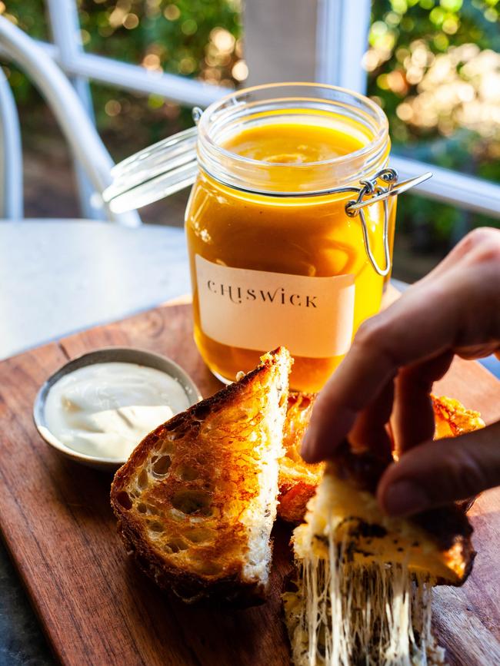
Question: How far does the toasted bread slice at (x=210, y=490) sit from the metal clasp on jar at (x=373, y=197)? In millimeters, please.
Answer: 151

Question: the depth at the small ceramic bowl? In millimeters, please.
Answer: 579

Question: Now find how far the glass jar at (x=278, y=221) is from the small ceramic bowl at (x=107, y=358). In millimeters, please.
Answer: 129

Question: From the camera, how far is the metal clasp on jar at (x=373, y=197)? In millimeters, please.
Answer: 511

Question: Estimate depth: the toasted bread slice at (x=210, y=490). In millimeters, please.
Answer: 491

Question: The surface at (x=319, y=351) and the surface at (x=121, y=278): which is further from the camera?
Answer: surface at (x=121, y=278)

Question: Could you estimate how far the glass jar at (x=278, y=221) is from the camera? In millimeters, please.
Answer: 507

